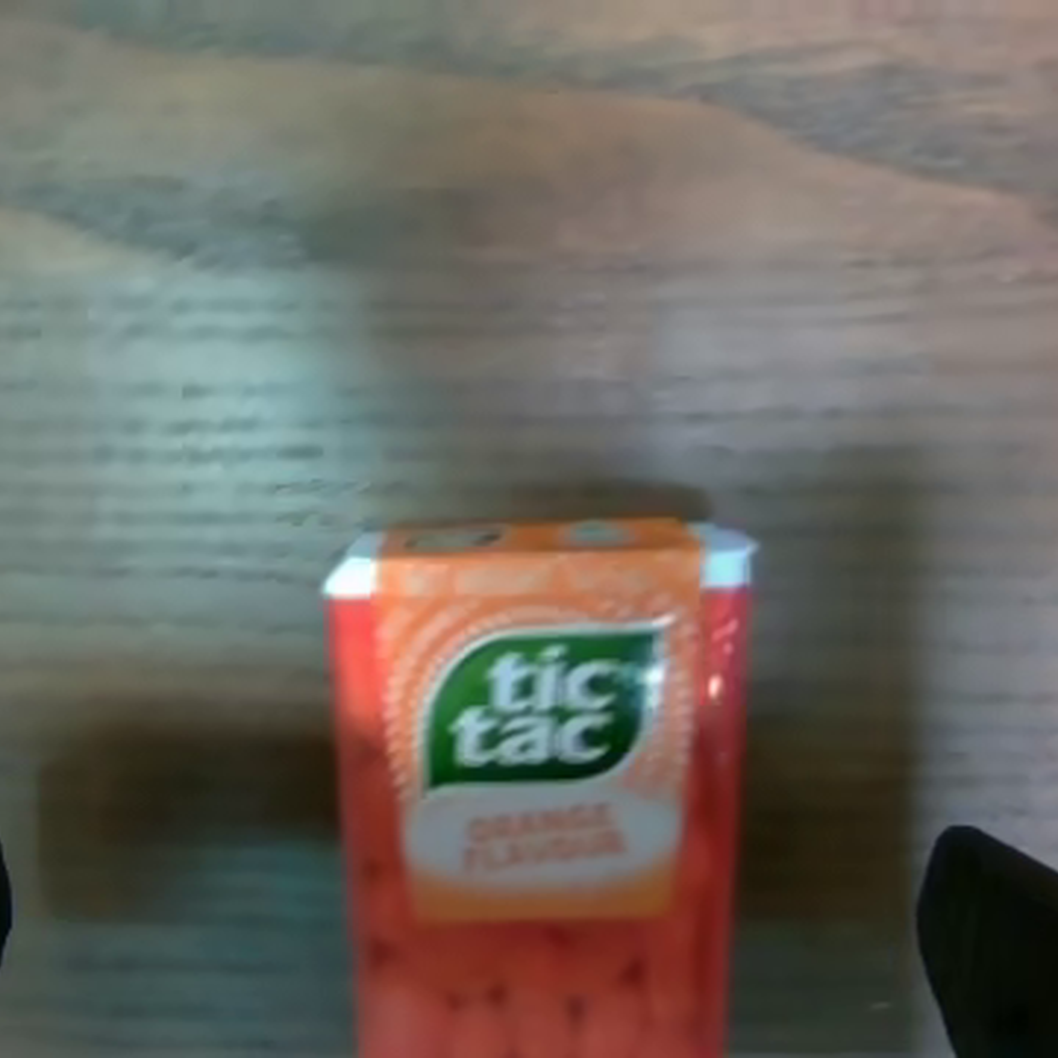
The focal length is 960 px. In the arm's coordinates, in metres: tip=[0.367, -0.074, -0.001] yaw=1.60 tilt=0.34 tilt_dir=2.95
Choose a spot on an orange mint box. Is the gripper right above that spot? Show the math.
Orange mint box: at (539, 768)
Where the gripper would land: (446, 884)
Error right in the image: about 0.007 m
Error up in the image: about 0.015 m
Image right, in the arm's axes = (cos(yaw), sin(yaw)) = (cos(1.60), sin(1.60)) = (-0.029, 1.000)
Image up, in the arm's axes = (-sin(yaw), cos(yaw)) = (-1.000, -0.029)
Move = error right * image right + error up * image up = 0.007 * (-0.029, 1.000) + 0.015 * (-1.000, -0.029) = (-0.015, 0.007) m
Goal = tip + move = (0.367, -0.074) + (-0.015, 0.007) = (0.352, -0.067) m
Length of the move = sqrt((-0.015)^2 + 0.007^2) = 0.017 m
Lined up (within 0.02 m)? 0.017 < 0.02, so yes
